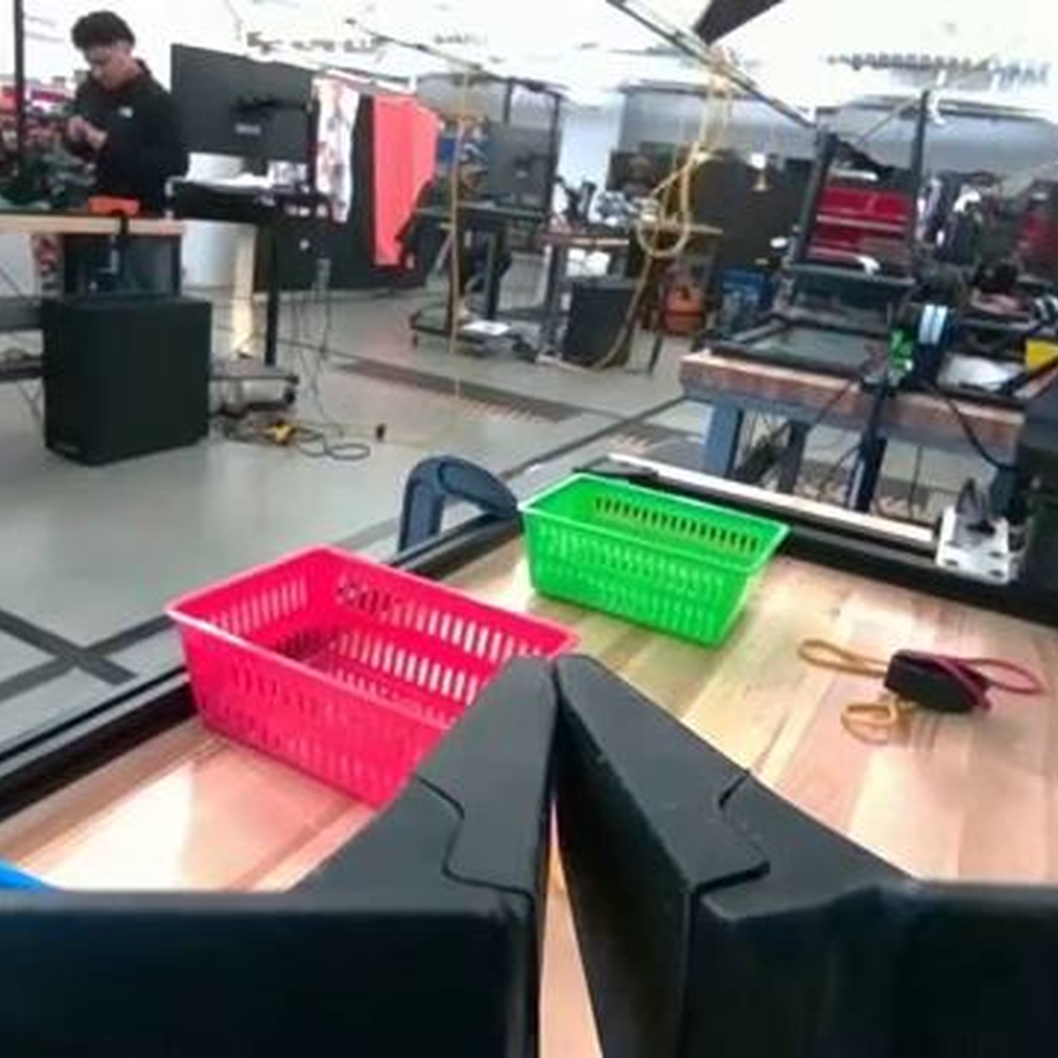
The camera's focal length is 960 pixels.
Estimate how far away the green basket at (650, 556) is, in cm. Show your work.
Actual size: about 14.0 cm
Opposite edges: (528, 527), (752, 586)
Apparent size = sqrt((752 - 528)^2 + (586 - 527)^2) = 232 px
Depth = focal length * actual size / apparent size = 960 * 14.0 / 232 = 57.9 cm
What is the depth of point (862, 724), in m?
0.507
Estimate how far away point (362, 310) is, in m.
6.090
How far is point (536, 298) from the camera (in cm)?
562.1
